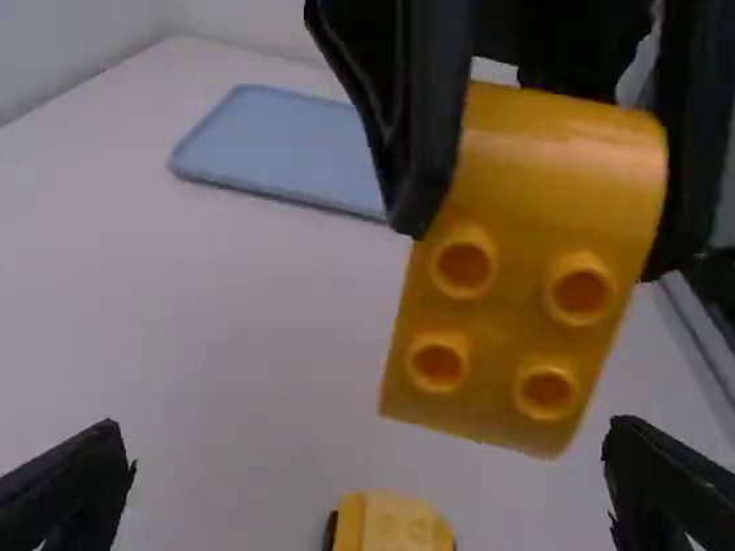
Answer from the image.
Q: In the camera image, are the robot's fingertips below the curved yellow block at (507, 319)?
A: yes
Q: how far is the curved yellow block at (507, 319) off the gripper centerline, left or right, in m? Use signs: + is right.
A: 0.019
